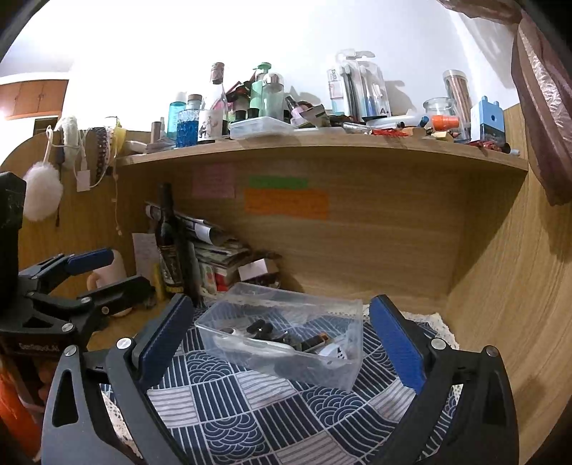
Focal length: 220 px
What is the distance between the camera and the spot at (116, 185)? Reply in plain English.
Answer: Measured from the camera, the spot at (116, 185) is 16.3 in away.
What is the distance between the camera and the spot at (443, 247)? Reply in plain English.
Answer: Measured from the camera, the spot at (443, 247) is 15.1 in away.
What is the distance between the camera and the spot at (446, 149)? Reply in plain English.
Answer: Measured from the camera, the spot at (446, 149) is 7.1 in away.
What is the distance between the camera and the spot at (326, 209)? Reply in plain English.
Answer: Measured from the camera, the spot at (326, 209) is 18.5 in away.
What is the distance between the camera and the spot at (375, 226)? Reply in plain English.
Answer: Measured from the camera, the spot at (375, 226) is 17.2 in away.
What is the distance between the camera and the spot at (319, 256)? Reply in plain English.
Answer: Measured from the camera, the spot at (319, 256) is 19.8 in away.
